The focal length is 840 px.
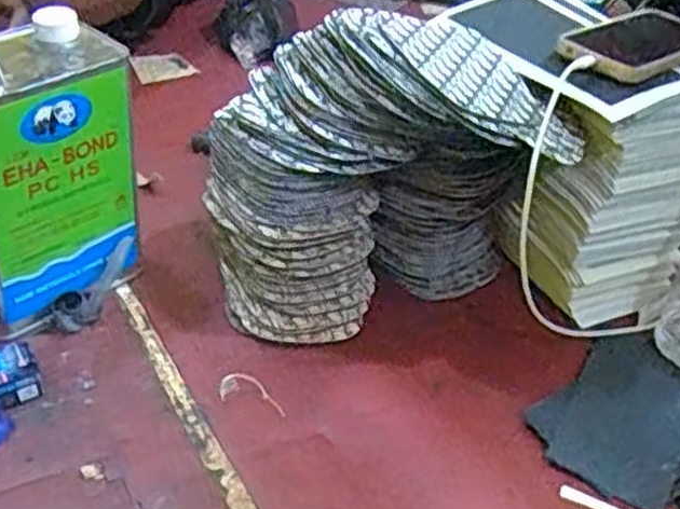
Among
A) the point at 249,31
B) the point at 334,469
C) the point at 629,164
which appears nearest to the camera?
the point at 334,469

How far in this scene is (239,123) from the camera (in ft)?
2.507

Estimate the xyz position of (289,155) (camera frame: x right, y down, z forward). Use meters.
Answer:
(-0.044, -0.087, 0.729)

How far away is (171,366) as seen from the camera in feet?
2.528

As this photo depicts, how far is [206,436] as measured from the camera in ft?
2.332

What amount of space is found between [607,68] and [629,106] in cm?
4.5

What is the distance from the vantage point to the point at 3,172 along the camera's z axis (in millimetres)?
693

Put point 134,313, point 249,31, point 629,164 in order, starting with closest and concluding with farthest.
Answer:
point 629,164, point 134,313, point 249,31

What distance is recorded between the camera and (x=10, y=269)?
743 millimetres

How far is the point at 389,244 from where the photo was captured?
0.820 m

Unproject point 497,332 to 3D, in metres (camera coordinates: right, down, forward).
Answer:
(0.154, 0.076, 0.835)

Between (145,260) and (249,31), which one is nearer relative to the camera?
(145,260)

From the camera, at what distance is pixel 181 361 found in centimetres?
77.9

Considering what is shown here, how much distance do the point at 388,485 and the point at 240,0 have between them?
3.036ft

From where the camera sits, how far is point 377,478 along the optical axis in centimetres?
67.4

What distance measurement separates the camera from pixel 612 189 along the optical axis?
755 mm

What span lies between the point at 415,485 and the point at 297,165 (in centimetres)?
28.2

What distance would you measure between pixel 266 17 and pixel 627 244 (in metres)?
0.735

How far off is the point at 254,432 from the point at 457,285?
0.287 m

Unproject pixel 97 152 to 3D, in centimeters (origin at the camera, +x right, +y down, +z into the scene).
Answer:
(-22.0, -9.2, 74.5)

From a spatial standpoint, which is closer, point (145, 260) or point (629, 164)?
point (629, 164)

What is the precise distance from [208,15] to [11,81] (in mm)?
768
